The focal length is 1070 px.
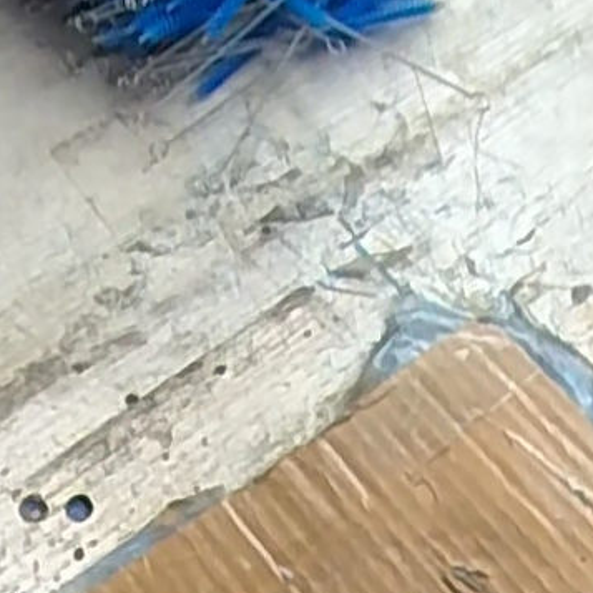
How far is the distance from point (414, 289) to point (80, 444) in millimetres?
128

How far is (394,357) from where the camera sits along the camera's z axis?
1.211ft

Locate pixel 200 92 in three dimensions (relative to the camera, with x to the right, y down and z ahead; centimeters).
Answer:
(-3.7, -8.0, 43.4)

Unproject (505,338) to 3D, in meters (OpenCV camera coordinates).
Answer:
(0.074, 0.015, 0.374)

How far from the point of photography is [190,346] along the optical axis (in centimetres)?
37.7

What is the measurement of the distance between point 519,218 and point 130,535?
187mm

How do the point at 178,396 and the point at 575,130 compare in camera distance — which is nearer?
the point at 178,396

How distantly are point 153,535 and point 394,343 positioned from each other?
0.105 metres

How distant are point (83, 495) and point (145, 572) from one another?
35 millimetres

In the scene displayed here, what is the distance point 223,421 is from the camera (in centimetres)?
36.3

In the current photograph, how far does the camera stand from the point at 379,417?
0.355m

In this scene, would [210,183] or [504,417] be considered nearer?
[504,417]

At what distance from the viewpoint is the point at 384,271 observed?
396 millimetres

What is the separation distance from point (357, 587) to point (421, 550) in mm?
23

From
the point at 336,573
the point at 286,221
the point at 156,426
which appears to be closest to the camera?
the point at 336,573

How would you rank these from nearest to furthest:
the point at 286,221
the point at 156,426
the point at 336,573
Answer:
the point at 336,573
the point at 156,426
the point at 286,221

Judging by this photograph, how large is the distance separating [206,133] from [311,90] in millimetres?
48

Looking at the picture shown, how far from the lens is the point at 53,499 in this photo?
1.147ft

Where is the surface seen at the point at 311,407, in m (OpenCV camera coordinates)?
(0.005, 0.038, 0.365)

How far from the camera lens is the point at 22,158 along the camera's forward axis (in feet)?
1.370

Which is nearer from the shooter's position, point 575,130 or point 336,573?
point 336,573

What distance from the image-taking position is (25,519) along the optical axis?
1.134 feet

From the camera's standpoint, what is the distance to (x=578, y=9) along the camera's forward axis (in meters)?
0.473
